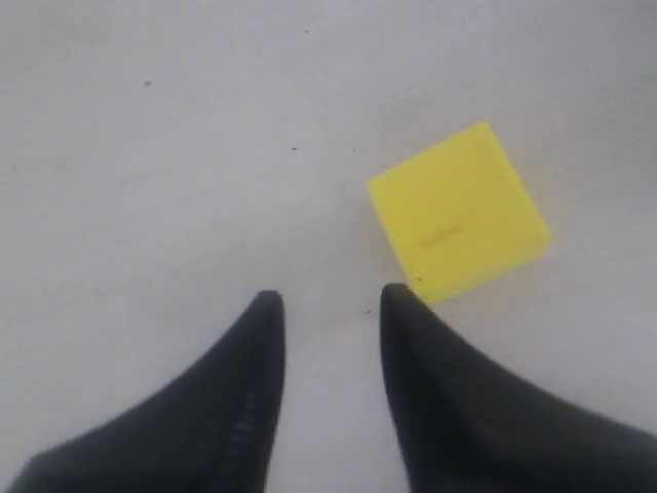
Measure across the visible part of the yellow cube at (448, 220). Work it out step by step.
True size ≈ 6.3 cm
Endpoints: (394, 249), (520, 183)
Size in pixels = √((520 − 394)² + (249 − 183)²) = 142 px
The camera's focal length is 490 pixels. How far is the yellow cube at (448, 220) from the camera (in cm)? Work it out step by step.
Depth = focal length × true size ÷ size in pixels = 490 × 6.3 ÷ 142 = 21.7 cm
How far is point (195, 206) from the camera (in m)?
0.337
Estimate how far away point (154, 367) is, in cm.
31.7
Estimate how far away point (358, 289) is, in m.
0.289
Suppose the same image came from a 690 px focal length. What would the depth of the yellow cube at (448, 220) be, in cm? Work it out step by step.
Depth = focal length × true size ÷ size in pixels = 690 × 6.3 ÷ 142 = 30.6 cm
